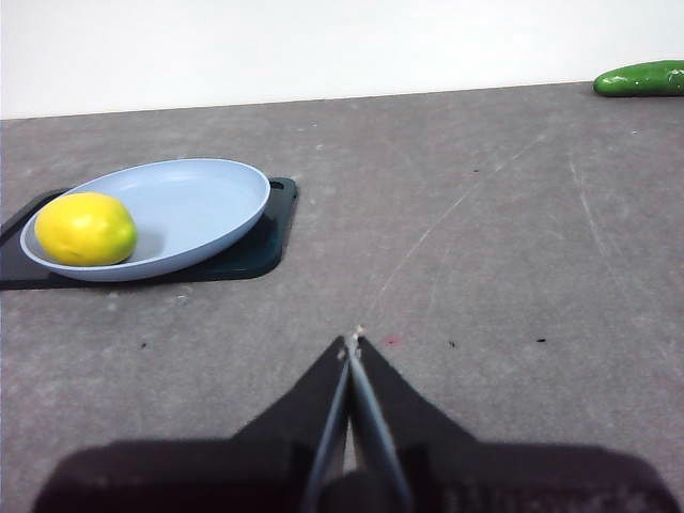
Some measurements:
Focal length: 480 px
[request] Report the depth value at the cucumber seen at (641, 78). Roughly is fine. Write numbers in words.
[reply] sixty-two centimetres
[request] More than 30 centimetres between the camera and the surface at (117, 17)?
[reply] yes
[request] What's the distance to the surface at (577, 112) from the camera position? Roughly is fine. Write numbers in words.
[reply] sixty centimetres
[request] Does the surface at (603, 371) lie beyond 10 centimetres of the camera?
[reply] yes
